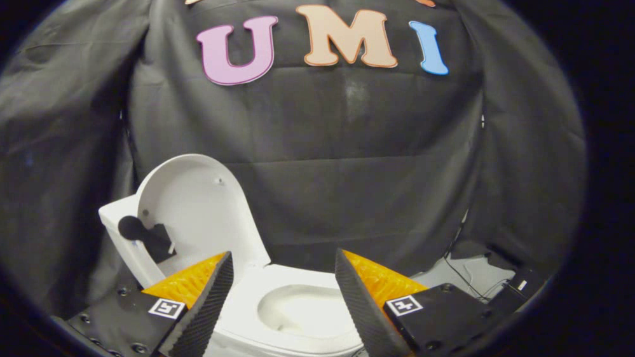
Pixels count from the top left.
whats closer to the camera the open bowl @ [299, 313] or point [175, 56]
the open bowl @ [299, 313]
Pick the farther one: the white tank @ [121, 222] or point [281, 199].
point [281, 199]
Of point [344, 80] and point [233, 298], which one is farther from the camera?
point [344, 80]
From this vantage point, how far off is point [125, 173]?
506 mm
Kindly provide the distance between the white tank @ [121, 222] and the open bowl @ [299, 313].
489 mm
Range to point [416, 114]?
716 mm
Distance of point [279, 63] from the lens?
587 mm
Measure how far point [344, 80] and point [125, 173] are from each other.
869 mm
